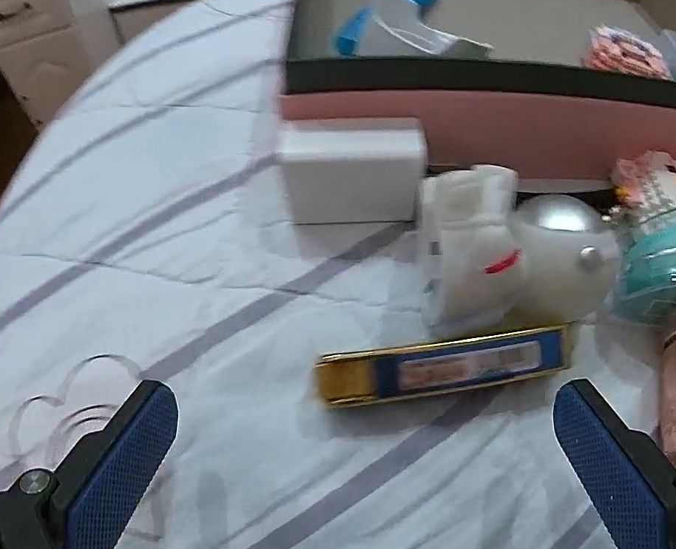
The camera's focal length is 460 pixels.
Prompt: Say the depth of the spot at pixel <404, 206>. [centimetres] Roughly is fine. Spell it out.
Response: Sixteen centimetres.

Prompt: Quick one: depth of the spot at pixel <671, 433>? [centimetres] Roughly is fine. Spell it out.
Response: Eleven centimetres.

Prompt: what is distance of the spot at pixel <518, 178> to the camera
[centimetres] Roughly is fine. Spell it out.
Response: Eighteen centimetres.

Prompt: What's the depth to the spot at pixel <263, 210>? [centimetres] Roughly is fine. Spell it out.
Response: Eighteen centimetres.

Prompt: Find the depth of the spot at pixel <18, 80>. [centimetres] Roughly is fine. Spell it out.
Response: Eighty-seven centimetres.

